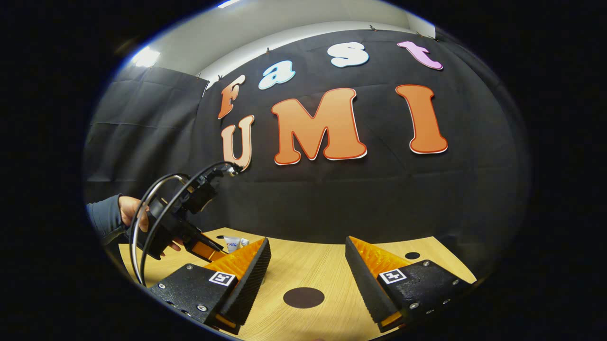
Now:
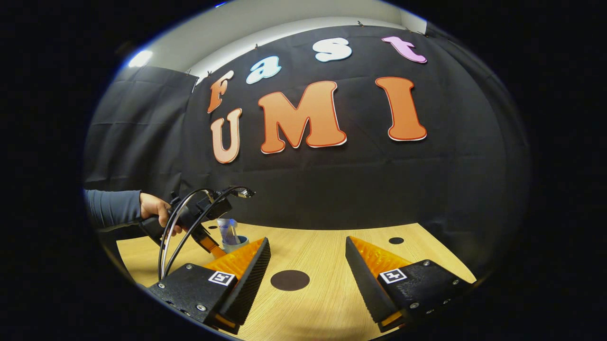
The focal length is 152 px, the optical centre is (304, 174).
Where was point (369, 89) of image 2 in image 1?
[389, 98]
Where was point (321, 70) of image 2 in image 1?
[337, 76]
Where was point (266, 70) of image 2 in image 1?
[279, 75]
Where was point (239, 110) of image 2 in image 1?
[251, 117]
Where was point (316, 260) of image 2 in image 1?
[330, 277]
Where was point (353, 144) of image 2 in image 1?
[373, 157]
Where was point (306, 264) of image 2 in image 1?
[320, 280]
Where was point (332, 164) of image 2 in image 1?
[351, 177]
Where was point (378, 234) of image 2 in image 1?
[394, 249]
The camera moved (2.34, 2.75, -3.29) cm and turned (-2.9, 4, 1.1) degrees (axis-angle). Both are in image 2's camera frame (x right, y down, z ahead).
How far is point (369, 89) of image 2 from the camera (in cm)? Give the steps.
In image 1: (389, 98)
Lens distortion: too large to triangulate
Depth by eye: about 44.8 cm
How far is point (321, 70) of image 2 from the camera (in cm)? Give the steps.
In image 1: (337, 76)
Lens distortion: too large to triangulate
Depth by eye: about 50.5 cm
